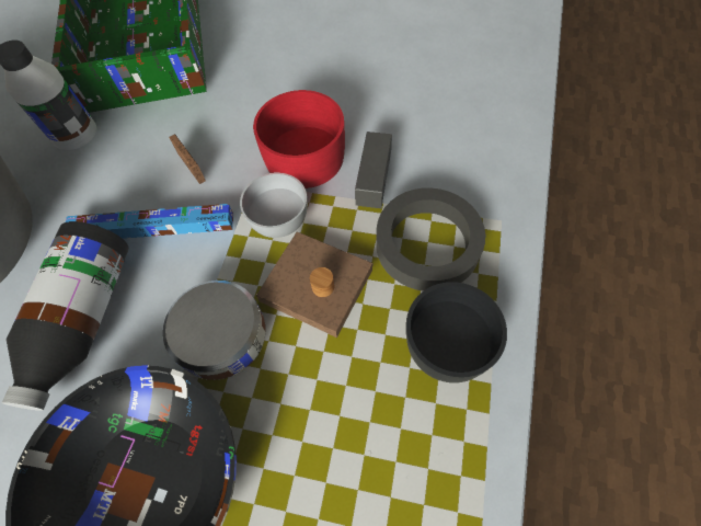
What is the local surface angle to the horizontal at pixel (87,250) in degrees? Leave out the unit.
33
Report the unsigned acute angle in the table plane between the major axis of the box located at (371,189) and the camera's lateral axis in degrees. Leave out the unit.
80
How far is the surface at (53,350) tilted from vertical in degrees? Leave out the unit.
38
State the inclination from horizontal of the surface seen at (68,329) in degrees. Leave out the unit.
53
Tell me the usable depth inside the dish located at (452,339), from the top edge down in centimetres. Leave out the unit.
3
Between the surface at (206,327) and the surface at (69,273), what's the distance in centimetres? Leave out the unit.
13
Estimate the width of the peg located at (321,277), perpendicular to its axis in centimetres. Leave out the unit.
2
